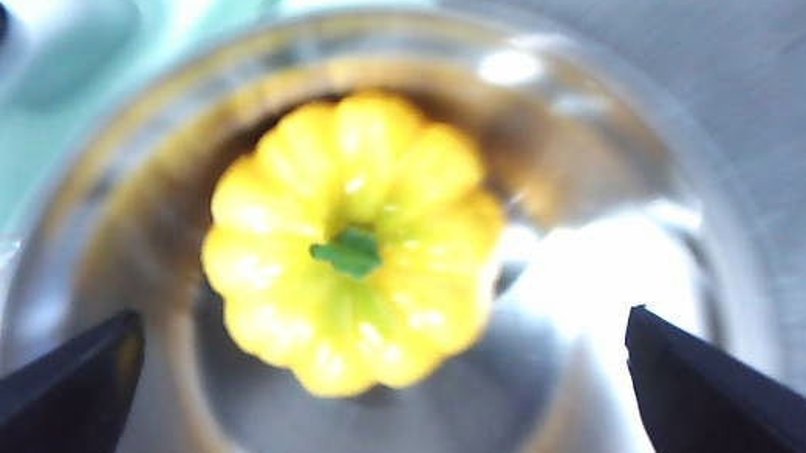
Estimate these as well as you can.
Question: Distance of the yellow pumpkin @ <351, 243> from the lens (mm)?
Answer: Its depth is about 167 millimetres.

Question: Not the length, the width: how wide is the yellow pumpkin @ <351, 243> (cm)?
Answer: Somewhere near 7.2 centimetres.

